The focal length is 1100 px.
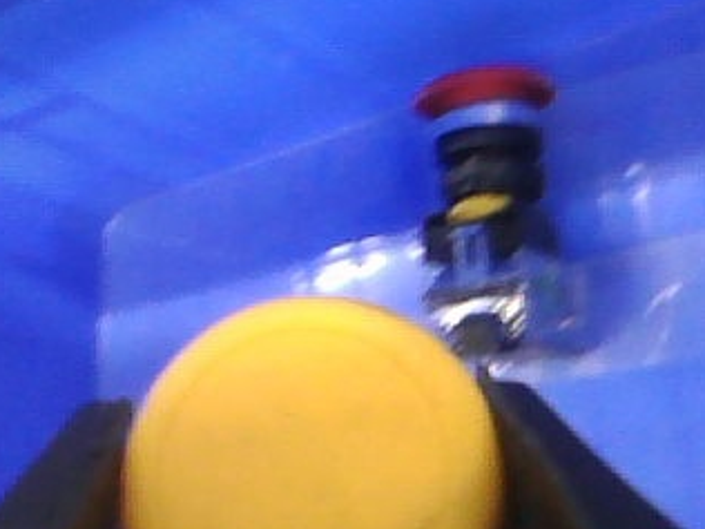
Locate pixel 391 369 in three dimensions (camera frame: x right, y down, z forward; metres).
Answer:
(0.004, 0.010, 0.109)

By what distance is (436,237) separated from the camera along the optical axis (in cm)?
29.2

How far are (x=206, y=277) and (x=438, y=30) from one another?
0.13m

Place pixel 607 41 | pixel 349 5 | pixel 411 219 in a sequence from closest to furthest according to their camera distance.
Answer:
1. pixel 349 5
2. pixel 607 41
3. pixel 411 219

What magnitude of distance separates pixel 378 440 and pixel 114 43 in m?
0.21

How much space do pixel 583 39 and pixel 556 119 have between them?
0.077ft

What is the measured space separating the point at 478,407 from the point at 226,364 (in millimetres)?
25

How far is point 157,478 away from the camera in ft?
0.34

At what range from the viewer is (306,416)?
107mm

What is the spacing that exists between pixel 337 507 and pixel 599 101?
0.23 m

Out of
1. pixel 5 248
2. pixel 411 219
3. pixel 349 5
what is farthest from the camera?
pixel 5 248

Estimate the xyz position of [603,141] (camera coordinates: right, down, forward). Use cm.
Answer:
(6.9, -3.4, 30.7)

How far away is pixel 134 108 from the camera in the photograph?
12.87 inches

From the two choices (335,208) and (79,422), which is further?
(335,208)

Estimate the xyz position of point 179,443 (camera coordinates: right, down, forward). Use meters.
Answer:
(-0.017, 0.017, 0.106)

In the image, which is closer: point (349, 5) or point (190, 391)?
point (190, 391)

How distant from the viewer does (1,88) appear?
0.31 m

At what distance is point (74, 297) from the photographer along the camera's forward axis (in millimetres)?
393

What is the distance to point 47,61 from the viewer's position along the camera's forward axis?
29.6cm

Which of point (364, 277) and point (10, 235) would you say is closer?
point (364, 277)

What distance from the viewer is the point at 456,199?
0.955ft

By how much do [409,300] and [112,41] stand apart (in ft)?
0.38

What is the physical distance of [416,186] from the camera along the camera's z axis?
33.7 centimetres
